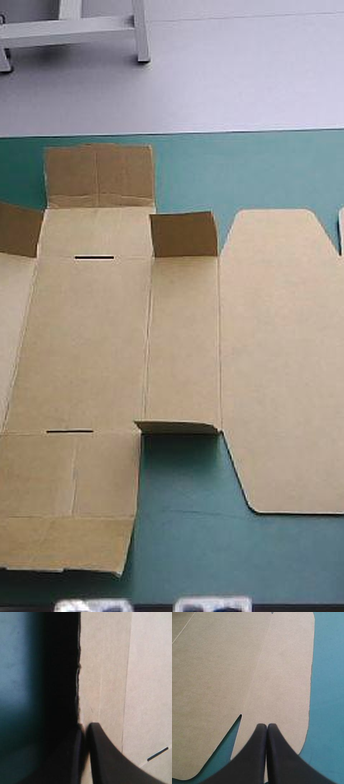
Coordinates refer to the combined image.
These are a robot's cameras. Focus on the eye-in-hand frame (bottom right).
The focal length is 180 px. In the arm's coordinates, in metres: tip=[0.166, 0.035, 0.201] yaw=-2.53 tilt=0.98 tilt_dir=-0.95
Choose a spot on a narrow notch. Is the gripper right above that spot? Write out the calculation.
Narrow notch: at (235, 728)
Where the gripper would land: (264, 772)
Error right in the image ≈ -0.043 m
Error up in the image ≈ 0.055 m
Image right, in the arm's axes = (cos(yaw), sin(yaw)) = (cos(-2.53), sin(-2.53)) = (-0.819, -0.574)
Image up, in the arm's axes = (-sin(yaw), cos(yaw)) = (0.574, -0.819)
Move = error right × image right + error up × image up = -0.043 × (-0.819, -0.574) + 0.055 × (0.574, -0.819) = (0.067, -0.020) m
Target = tip + move = (0.166, 0.035) + (0.067, -0.020) = (0.233, 0.015) m
Distance to move = √(0.067² + (-0.020)²) = 0.070 m
Lined up (within 0.02 m)? 0.070 ≥ 0.02, so no
